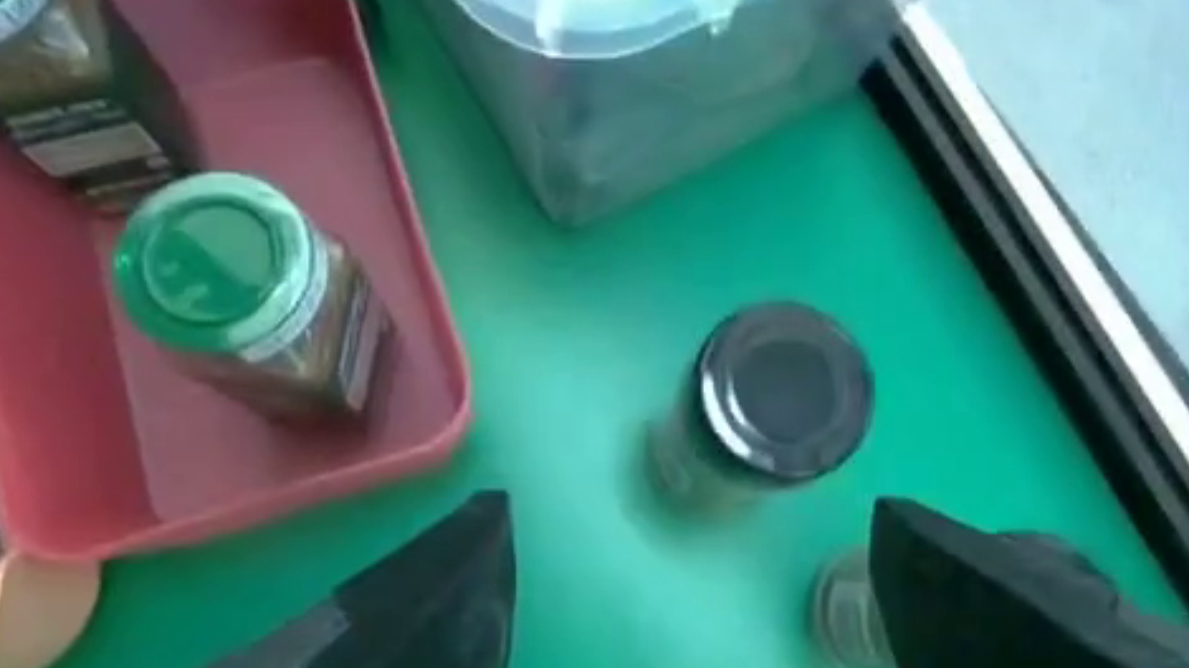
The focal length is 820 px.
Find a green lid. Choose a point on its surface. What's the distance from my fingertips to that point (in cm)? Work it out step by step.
Where the fingertips would meet: pixel (696, 526), depth ≈ 10.9 cm
Green lid: pixel (216, 254), depth ≈ 18.9 cm
Forward = object depth - fingertip depth = 18.9 - 10.9 = 8.0 cm
Right of the fingertips ≈ -10.3 cm
Down from the fingertips ≈ -4.9 cm
Straight-line distance = sqrt(forward^2 + right^2 + down^2) = sqrt(8.0^2 + (-10.3)^2 + (-4.9)^2) = 13.9 cm
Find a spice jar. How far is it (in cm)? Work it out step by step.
Position in the image: (767, 423)
Opposite edges: (723, 323), (786, 486)
Apparent size = sqrt((786 - 723)^2 + (486 - 323)^2) = 175 px
Real size ≈ 4.2 cm
Depth = focal length * real size / apparent size = 820 * 4.2 / 175 = 19.7 cm
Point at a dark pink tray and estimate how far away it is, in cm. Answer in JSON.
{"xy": [142, 466], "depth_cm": 27.9}
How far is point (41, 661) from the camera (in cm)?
23.5
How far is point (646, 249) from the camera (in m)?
0.32
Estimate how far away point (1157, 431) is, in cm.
29.5
